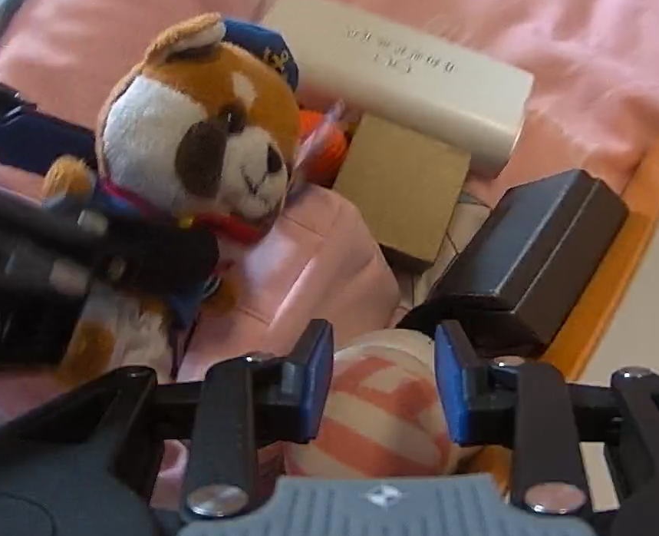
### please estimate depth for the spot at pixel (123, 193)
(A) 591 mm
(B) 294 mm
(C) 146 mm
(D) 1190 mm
C

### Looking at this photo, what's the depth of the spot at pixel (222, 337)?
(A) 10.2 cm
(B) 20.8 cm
B

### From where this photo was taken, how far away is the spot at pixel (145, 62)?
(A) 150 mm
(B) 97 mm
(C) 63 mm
A

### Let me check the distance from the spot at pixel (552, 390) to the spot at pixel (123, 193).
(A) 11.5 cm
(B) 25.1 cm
A

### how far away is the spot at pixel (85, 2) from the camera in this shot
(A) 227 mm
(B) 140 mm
A

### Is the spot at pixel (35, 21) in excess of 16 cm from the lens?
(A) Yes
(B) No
A

